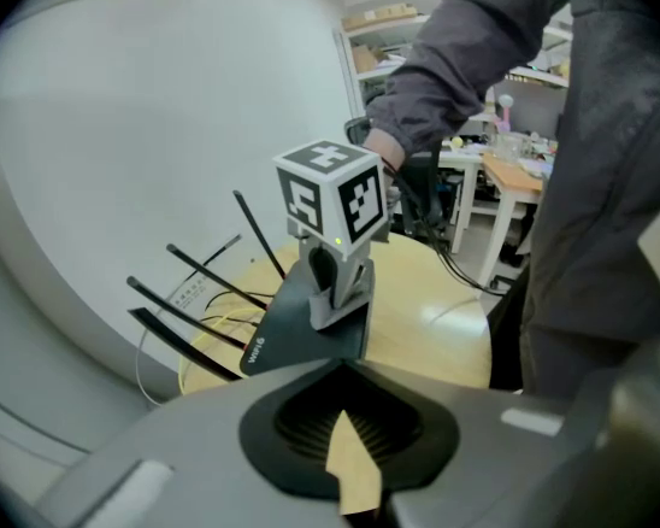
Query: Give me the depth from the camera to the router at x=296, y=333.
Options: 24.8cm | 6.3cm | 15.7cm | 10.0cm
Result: 24.8cm
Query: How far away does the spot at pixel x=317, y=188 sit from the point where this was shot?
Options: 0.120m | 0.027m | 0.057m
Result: 0.120m
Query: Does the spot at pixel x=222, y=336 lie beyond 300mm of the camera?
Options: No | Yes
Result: No
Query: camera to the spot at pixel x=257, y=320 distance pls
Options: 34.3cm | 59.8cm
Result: 34.3cm
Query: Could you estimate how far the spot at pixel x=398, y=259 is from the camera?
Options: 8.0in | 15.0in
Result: 15.0in
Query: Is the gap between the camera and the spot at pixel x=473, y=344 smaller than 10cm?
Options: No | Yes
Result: No
